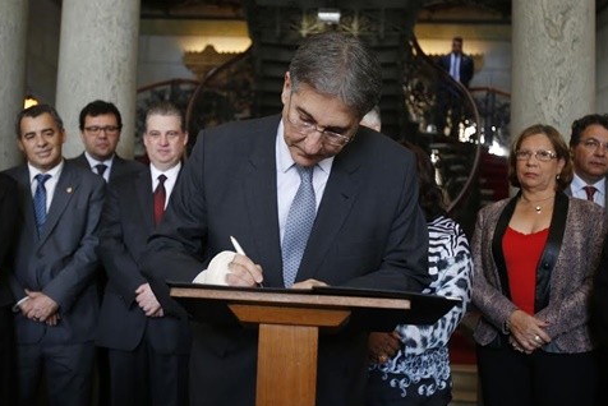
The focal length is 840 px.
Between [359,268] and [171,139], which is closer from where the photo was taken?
[359,268]

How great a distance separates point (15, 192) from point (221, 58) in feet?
41.1

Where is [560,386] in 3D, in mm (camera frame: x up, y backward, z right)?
(-686, -3200, 959)

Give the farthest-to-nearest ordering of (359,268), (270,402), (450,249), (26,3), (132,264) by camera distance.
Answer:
1. (26,3)
2. (132,264)
3. (450,249)
4. (359,268)
5. (270,402)

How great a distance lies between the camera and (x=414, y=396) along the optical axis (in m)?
2.63

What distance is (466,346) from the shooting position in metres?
5.92

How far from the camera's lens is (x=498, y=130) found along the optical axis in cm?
1277

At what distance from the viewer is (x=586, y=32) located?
519cm

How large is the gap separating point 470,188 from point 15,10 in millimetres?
4993

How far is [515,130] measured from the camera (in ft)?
17.6

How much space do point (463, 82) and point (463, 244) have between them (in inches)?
428

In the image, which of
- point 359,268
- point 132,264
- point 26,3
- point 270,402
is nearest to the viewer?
point 270,402

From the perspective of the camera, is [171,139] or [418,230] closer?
[418,230]

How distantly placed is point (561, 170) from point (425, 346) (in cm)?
123

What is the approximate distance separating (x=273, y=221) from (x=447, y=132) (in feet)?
28.2

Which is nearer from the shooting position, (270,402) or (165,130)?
(270,402)

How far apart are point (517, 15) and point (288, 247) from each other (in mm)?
3824

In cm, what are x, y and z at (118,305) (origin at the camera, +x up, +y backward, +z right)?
(-44, -359, -80)

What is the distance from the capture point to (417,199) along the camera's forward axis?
2.20 metres

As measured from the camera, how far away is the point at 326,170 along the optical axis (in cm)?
213

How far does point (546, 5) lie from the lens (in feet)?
17.1

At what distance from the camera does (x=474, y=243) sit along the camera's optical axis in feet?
11.6

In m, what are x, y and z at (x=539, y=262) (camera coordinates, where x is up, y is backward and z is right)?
(-0.23, -3.27, 0.91)
